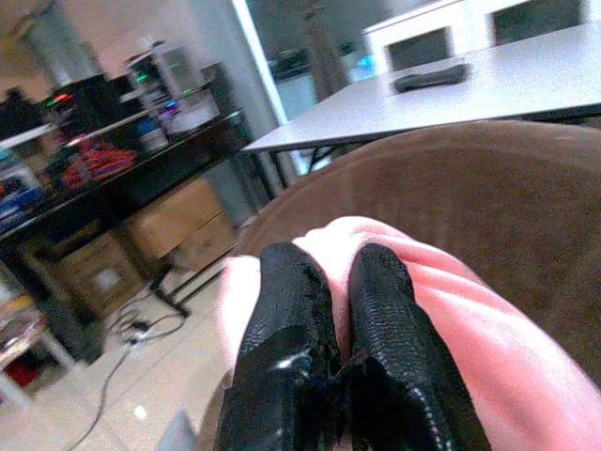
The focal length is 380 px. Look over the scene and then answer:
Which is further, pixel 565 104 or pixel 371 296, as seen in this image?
pixel 565 104

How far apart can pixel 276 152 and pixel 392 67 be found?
1.988ft

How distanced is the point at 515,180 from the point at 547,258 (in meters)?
0.112

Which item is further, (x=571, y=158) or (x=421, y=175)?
(x=421, y=175)

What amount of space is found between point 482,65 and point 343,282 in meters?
1.092

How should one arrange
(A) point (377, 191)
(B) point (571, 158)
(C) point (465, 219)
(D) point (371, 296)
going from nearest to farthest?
(D) point (371, 296)
(B) point (571, 158)
(C) point (465, 219)
(A) point (377, 191)

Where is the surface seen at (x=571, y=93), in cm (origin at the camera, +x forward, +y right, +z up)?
(62.6, 44.3, 20.9)

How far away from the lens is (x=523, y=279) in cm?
49.4

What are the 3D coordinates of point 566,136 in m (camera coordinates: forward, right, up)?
(0.502, 0.350, 0.111)

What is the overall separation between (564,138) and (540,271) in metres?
0.179

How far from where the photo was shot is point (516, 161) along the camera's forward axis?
524 millimetres

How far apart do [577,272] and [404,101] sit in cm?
63.5

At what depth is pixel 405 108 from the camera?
892 mm

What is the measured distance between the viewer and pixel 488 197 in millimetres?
542

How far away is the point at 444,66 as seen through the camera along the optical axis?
114.1 cm

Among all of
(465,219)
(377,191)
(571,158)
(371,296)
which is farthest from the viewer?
(377,191)

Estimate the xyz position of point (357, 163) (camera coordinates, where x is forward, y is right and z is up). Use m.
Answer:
(0.743, 0.110, 0.111)

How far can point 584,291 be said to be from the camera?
0.416 metres

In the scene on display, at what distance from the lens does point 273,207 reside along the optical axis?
80.2 cm

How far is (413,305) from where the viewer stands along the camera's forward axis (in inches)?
2.75

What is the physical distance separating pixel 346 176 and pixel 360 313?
2.266ft

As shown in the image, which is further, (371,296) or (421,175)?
(421,175)

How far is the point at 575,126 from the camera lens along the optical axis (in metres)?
0.520
